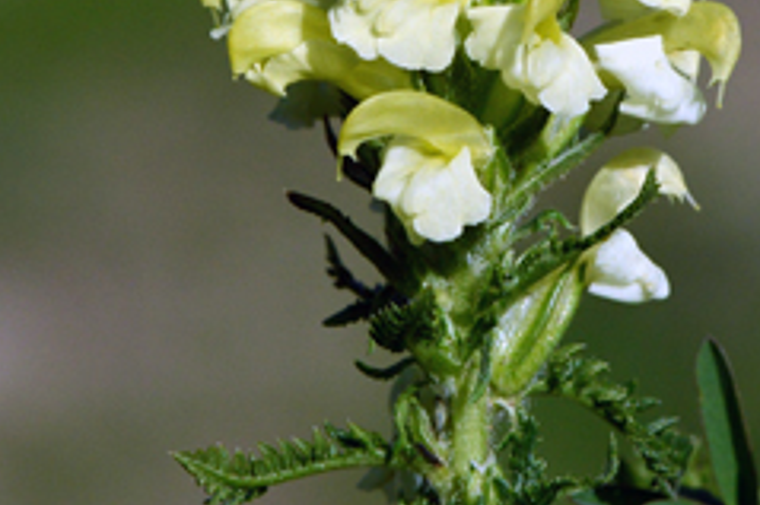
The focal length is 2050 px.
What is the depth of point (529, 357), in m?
0.21
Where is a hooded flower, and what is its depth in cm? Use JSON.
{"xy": [281, 20], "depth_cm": 22.5}
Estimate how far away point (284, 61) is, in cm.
22.7
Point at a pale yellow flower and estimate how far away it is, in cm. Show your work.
Location: (300, 52)
Endpoints: (230, 26), (402, 87)
Apparent span = √((402 − 230)² + (87 − 26)²) = 182 px
True span ≈ 2.0 cm
Depth = focal length × true span ÷ apparent span = 2050 × 2.0 ÷ 182 = 22.5 cm
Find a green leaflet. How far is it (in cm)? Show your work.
Location: (281, 465)
Endpoints: (195, 481), (389, 443)
Apparent span = √((389 − 195)² + (481 − 443)²) = 198 px
True span ≈ 1.9 cm
Depth = focal length × true span ÷ apparent span = 2050 × 1.9 ÷ 198 = 19.7 cm
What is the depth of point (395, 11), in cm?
20.2
